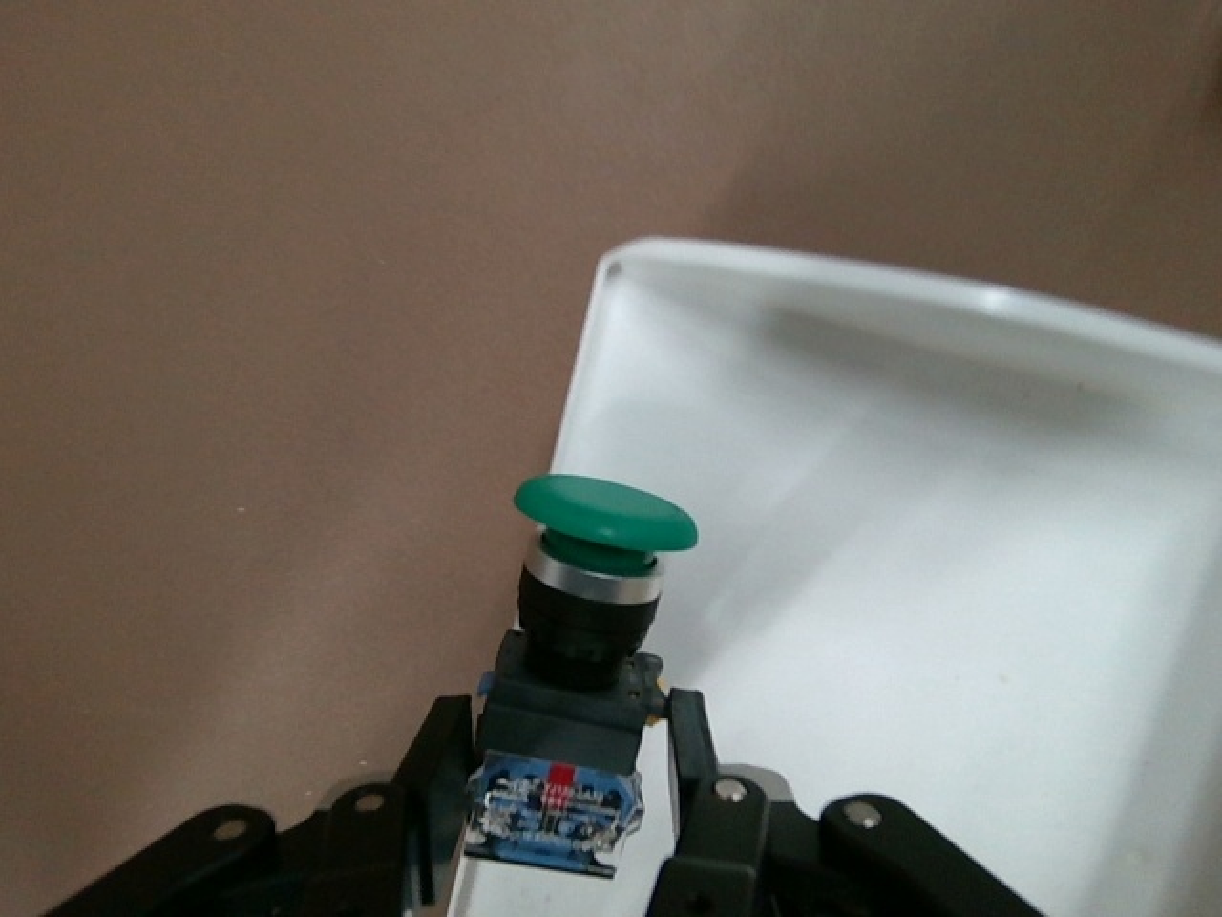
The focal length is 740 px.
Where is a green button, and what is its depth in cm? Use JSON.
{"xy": [604, 526], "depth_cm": 14.8}
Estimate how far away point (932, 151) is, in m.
0.259
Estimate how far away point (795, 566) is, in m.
0.270
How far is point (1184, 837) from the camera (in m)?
0.260
